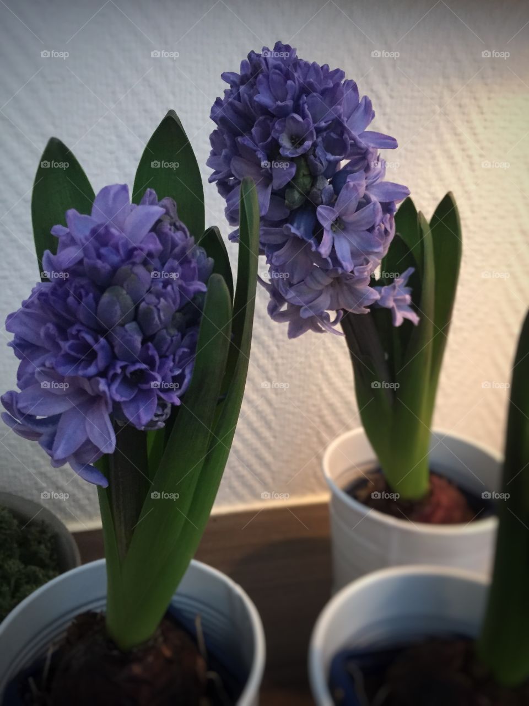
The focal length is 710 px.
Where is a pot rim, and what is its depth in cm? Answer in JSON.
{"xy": [403, 522], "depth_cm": 39.2}
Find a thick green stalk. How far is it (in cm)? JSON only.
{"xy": [387, 411], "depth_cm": 47.0}
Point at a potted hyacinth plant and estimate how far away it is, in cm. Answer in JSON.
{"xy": [360, 305], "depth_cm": 39.7}
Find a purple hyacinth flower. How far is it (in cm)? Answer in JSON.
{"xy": [313, 183], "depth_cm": 36.9}
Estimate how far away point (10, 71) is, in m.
0.497
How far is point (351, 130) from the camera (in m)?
0.363
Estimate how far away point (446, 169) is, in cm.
58.0
